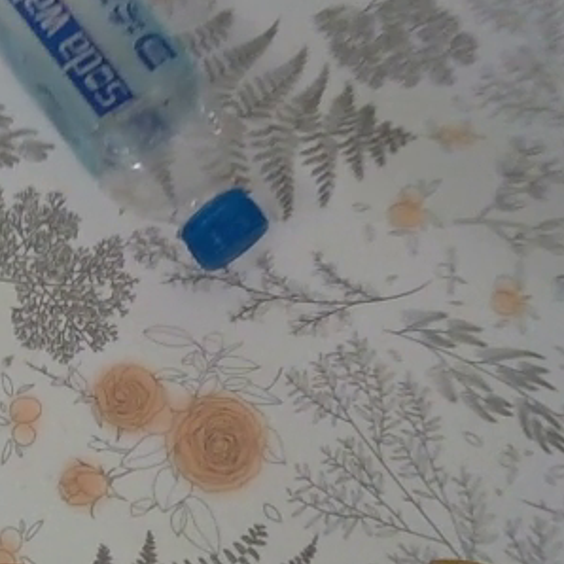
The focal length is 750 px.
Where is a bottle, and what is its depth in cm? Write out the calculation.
Position in the image: (116, 82)
Edge pixels: (56, 127), (175, 37)
Apparent size = sqrt((175 - 56)^2 + (127 - 37)^2) = 149 px
Physical size: about 5.7 cm
Depth = focal length * physical size / apparent size = 750 * 5.7 / 149 = 28.7 cm
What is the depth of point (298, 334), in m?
0.32
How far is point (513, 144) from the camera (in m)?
0.34
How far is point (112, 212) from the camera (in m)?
0.32
